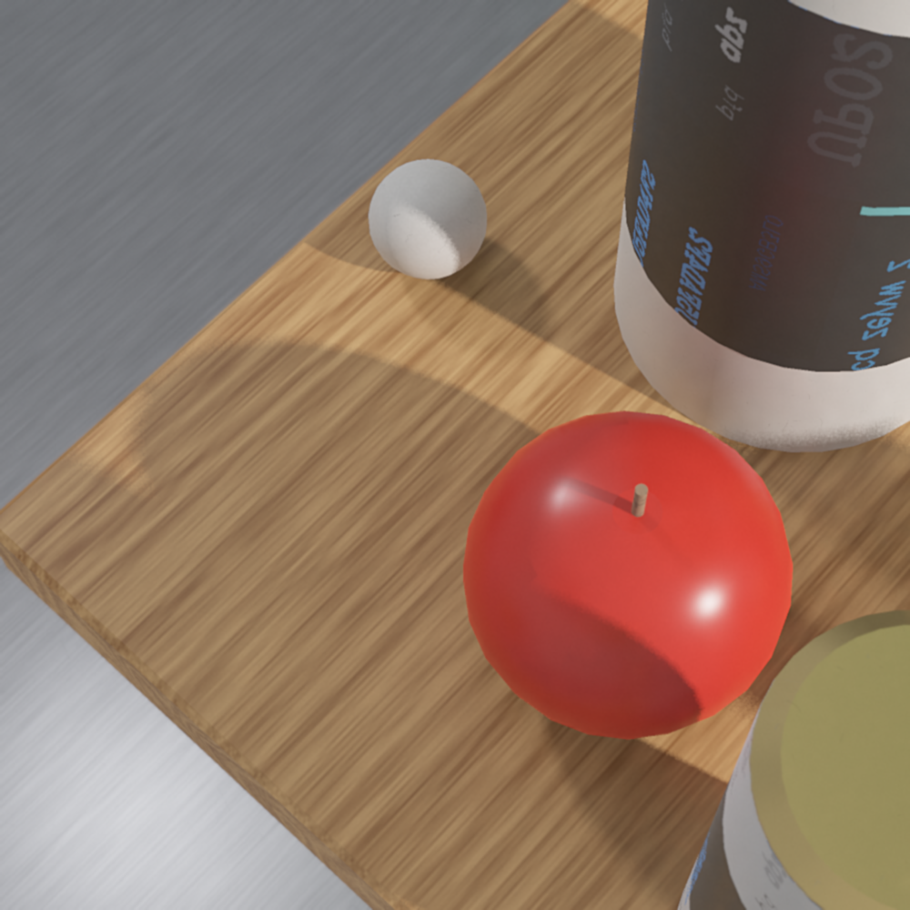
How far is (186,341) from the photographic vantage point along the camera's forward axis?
60.75 inches

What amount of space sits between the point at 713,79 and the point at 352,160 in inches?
50.80

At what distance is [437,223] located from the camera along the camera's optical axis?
17.78 inches

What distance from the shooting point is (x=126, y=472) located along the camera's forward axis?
0.452 metres

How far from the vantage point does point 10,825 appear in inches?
53.82

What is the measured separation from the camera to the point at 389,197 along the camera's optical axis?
1.492 feet

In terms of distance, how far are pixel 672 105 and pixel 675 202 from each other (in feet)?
0.090

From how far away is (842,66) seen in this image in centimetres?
32.4

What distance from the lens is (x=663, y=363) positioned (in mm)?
447

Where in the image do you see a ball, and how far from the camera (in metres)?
[428, 219], 0.451 metres

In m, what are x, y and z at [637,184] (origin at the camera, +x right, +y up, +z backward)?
(0.040, 0.059, -0.413)

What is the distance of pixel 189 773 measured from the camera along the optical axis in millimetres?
1382

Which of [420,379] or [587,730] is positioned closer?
[587,730]

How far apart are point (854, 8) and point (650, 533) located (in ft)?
0.368

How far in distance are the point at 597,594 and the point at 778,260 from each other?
0.253 feet

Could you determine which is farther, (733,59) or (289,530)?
(289,530)

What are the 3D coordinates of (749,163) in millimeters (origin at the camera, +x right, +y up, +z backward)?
(56, 56, -360)

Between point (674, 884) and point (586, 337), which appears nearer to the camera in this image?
point (674, 884)
